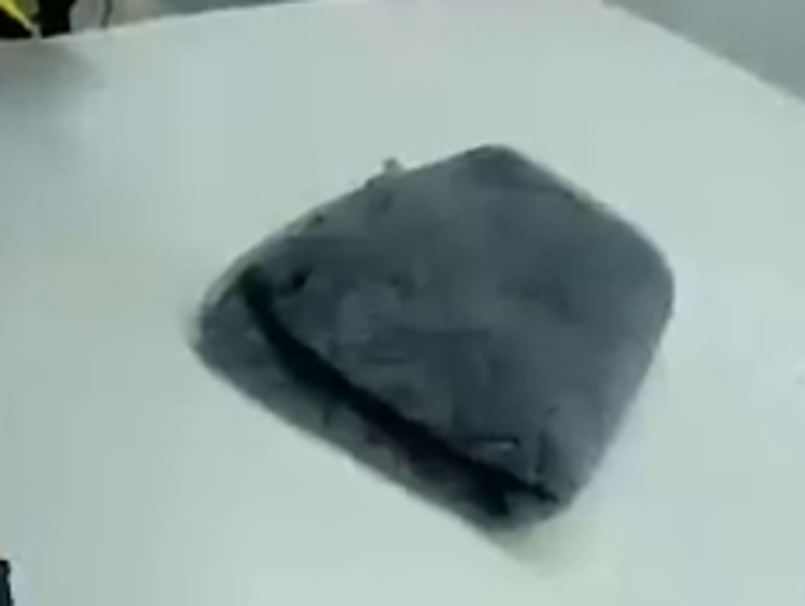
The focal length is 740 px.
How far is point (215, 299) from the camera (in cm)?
35.0
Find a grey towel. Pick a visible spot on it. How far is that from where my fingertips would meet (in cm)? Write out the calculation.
Where the fingertips would meet: at (459, 543), depth: about 12.8 cm
Grey towel: at (460, 320), depth: about 31.4 cm
Ahead = object depth - fingertip depth = 31.4 - 12.8 = 18.6 cm
Right of the fingertips: about 1.5 cm
Down from the fingertips: about -2.2 cm
Straight-line distance = sqrt(ahead^2 + right^2 + down^2) = sqrt(18.6^2 + 1.5^2 + (-2.2)^2) = 18.8 cm
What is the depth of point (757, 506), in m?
0.329
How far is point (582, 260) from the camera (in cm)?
36.6
